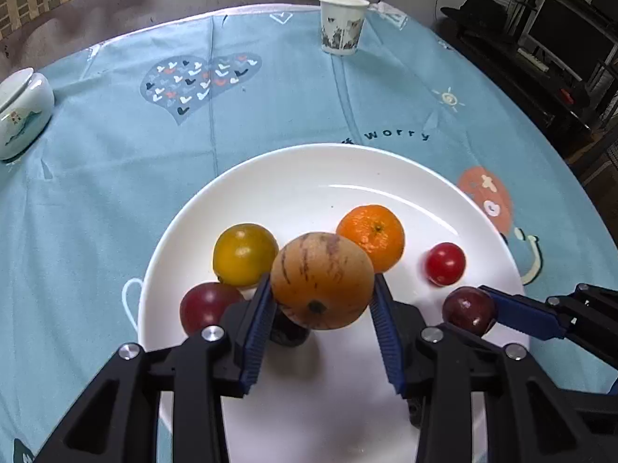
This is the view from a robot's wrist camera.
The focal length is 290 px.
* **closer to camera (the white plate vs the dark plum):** dark plum
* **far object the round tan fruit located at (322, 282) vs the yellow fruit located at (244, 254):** yellow fruit
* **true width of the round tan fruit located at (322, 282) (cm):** 3.9
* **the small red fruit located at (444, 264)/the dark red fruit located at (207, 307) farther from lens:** small red fruit
